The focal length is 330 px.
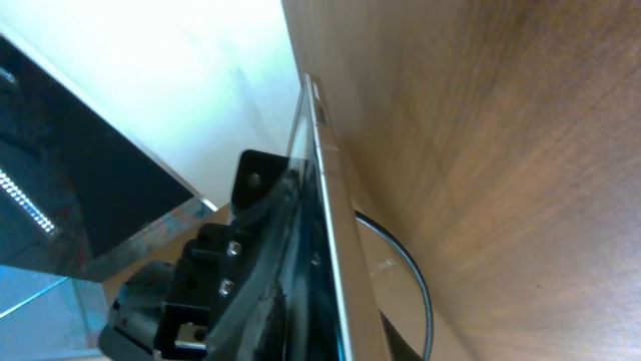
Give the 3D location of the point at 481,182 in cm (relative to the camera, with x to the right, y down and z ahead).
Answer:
(17.1, 0.3, 33.8)

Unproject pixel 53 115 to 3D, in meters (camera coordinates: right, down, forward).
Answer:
(-0.449, -0.108, 0.548)

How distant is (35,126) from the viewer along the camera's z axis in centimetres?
55.5

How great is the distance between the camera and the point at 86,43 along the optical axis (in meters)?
0.47

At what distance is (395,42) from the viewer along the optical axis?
34.2cm

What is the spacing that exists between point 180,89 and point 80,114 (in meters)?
0.18

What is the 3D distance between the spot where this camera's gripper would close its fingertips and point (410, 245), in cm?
63.3

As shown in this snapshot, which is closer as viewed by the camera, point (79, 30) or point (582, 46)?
point (582, 46)

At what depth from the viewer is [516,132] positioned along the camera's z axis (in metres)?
0.26

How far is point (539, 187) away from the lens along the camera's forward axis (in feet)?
0.88

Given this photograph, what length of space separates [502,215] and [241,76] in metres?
0.53

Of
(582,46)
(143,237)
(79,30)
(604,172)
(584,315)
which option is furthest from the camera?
(143,237)

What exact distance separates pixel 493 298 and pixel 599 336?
0.529 feet

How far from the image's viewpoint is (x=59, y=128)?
1.898 feet

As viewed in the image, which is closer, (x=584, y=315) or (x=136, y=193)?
(x=584, y=315)

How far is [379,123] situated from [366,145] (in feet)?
0.35

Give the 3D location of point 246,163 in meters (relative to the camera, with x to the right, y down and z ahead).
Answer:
(-0.047, -0.010, 0.215)

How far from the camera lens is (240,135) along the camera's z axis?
795 mm

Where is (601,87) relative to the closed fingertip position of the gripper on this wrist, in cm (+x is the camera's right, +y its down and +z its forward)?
(16.3, -8.7, 9.0)

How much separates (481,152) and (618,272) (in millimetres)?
137

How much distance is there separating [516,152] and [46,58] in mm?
597

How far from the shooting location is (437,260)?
1.923 ft

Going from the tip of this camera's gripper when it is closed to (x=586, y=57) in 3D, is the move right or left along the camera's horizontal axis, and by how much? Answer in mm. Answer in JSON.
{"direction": "right", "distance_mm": 153}

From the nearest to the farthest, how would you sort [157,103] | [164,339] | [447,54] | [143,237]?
[164,339]
[447,54]
[157,103]
[143,237]

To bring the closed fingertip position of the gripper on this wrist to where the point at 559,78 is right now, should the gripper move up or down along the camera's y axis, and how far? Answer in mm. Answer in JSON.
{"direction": "up", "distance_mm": 98}

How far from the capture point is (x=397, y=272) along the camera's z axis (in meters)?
0.84

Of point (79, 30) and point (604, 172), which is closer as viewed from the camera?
point (604, 172)
